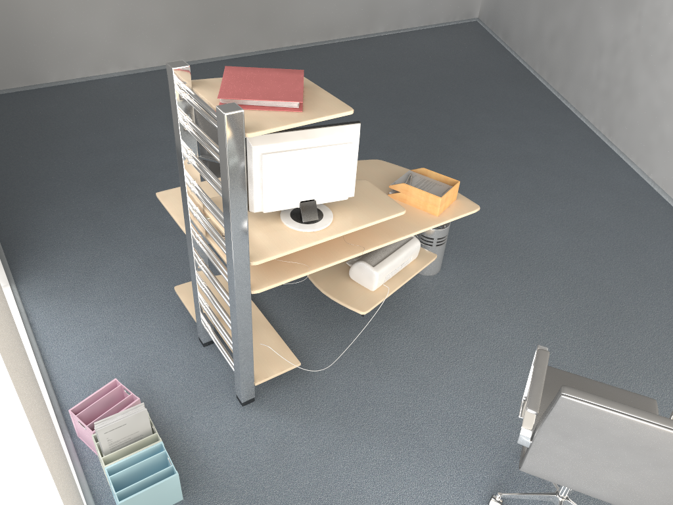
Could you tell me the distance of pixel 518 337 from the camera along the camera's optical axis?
3426mm

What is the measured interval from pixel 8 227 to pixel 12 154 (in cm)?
110

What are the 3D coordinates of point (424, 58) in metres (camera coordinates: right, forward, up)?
(1.09, 7.25, 2.42)

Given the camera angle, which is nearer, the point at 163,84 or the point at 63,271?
the point at 63,271

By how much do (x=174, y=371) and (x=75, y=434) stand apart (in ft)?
1.81

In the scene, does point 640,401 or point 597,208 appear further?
point 597,208

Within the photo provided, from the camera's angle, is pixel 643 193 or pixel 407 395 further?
pixel 643 193

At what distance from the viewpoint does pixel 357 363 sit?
126 inches

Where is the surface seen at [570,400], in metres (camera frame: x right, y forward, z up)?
(0.70, 1.75, -0.44)

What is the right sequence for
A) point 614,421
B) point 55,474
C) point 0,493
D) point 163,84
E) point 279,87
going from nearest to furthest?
point 0,493, point 55,474, point 614,421, point 279,87, point 163,84

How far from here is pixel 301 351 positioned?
10.6 ft

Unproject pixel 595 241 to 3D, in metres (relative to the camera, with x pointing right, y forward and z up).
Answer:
(1.90, 4.27, 0.08)

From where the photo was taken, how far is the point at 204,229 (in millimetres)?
2782

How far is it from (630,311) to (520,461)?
1923mm

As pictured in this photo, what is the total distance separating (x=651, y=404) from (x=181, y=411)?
2.12 meters

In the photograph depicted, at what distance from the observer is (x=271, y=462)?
268 centimetres

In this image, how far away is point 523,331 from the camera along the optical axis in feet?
11.4

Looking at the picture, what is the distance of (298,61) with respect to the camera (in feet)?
22.6

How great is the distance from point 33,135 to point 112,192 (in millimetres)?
1273

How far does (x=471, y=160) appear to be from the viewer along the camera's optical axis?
5157 mm

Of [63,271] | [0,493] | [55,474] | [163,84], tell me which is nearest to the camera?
[0,493]

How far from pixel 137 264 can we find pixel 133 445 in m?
1.51

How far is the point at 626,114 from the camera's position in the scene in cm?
535
